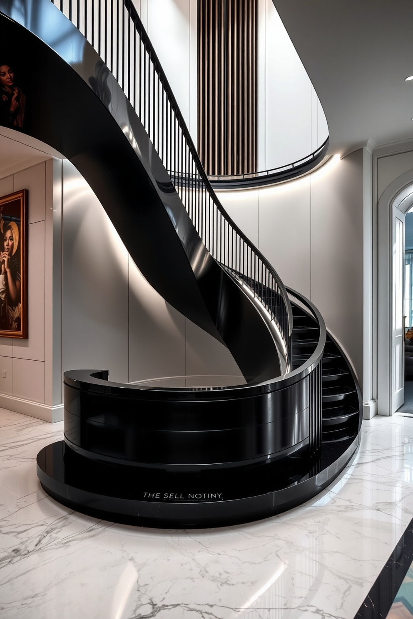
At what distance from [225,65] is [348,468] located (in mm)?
7869

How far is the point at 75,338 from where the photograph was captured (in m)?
5.77

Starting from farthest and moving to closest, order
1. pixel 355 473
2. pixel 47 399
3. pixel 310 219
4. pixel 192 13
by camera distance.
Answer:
pixel 192 13 → pixel 310 219 → pixel 47 399 → pixel 355 473

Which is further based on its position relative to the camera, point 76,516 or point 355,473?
point 355,473

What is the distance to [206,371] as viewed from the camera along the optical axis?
24.1 feet

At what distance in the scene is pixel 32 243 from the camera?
5801 mm

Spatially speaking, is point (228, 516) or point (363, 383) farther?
point (363, 383)

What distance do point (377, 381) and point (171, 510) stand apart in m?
4.15

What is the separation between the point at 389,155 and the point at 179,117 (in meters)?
3.17

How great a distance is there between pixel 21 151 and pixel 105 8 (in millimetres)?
2441

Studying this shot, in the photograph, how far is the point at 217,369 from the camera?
7.30 meters

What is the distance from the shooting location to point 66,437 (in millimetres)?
3566

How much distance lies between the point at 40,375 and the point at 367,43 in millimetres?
5396

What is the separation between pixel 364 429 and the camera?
16.7ft

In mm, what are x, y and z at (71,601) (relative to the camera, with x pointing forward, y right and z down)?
(1959, -659, 1431)

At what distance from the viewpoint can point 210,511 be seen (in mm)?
2691

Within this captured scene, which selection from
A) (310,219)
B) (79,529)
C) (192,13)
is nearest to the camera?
(79,529)

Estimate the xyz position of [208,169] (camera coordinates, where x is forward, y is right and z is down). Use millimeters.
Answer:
(8070, 38, -2825)

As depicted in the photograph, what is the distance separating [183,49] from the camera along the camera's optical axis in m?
8.23

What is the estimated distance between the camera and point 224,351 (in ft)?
23.9

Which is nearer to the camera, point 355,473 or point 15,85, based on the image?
point 15,85

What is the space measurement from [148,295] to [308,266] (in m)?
2.76

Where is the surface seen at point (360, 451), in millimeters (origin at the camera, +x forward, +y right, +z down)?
(4293, 1654, 1525)
